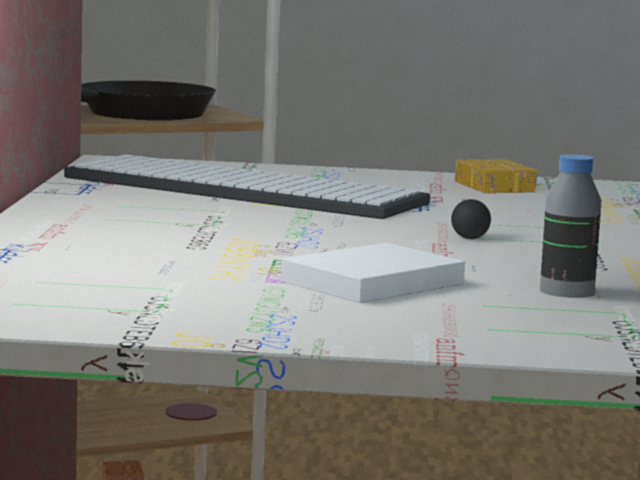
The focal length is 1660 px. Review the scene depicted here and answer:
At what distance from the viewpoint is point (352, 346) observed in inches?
51.38

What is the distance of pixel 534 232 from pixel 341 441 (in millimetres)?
2105

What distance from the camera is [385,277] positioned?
1.467m

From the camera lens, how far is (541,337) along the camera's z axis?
135.8 cm

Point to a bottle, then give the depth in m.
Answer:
(571, 231), 1.494 m

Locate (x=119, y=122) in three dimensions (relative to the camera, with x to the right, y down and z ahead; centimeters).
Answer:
(-33.4, -19.6, 276.9)

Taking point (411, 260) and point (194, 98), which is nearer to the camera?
point (411, 260)

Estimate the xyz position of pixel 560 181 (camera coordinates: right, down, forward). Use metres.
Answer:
(0.217, -0.053, 1.501)

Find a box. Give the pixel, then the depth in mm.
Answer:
[495,176], 2058 mm

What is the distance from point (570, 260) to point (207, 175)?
24.72 inches

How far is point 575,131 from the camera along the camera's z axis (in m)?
5.225

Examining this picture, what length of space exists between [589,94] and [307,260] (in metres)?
3.806

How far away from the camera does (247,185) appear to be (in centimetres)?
194.1

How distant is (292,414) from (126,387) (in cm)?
45.9

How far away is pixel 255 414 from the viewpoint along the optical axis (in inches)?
116.19

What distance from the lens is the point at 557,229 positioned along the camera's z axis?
1499mm

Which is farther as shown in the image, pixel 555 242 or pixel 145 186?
pixel 145 186

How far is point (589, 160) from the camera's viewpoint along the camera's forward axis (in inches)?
58.86
